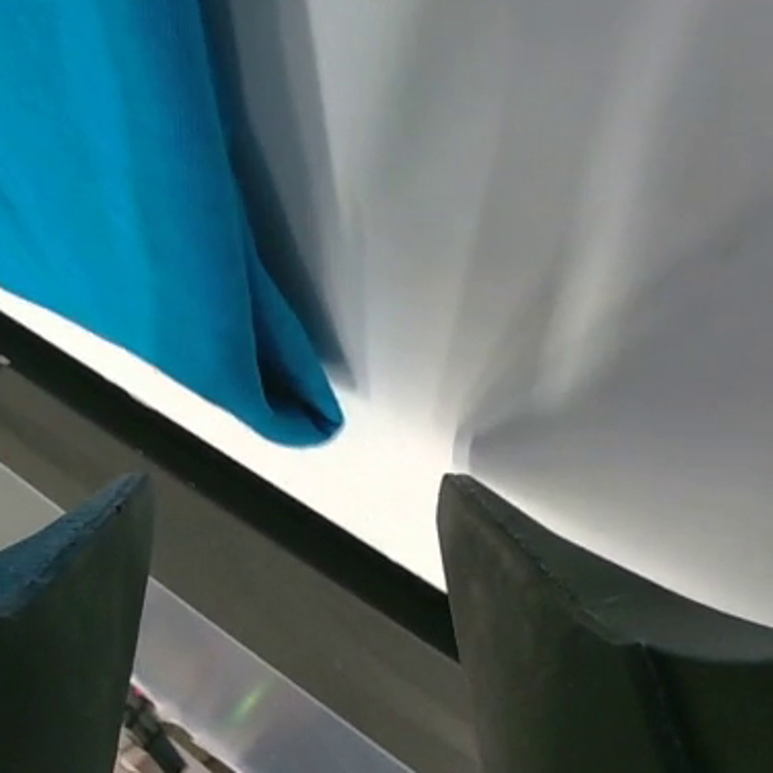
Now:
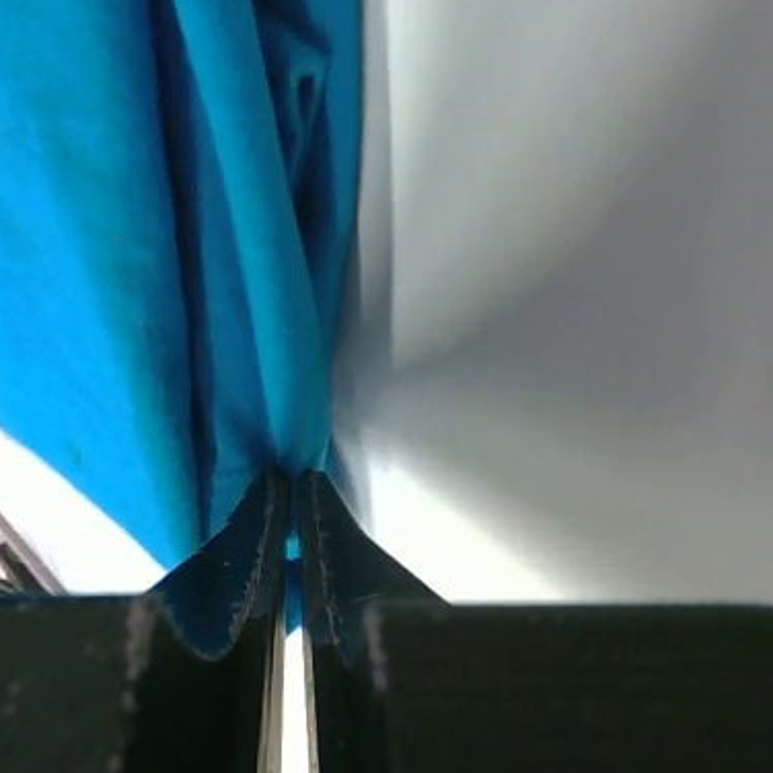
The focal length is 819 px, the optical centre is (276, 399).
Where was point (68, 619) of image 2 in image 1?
on the gripper
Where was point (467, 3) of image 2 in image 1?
out of view
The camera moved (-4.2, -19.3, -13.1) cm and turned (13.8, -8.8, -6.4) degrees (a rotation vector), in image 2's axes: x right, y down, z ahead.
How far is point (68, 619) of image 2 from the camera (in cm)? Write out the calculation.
In image 1: it moves with the camera, so can't triangulate
Depth by eye ≈ 3.7 cm
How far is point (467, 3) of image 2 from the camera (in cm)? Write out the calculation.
In image 1: out of view, so can't triangulate
Depth by eye ≈ 11.3 cm
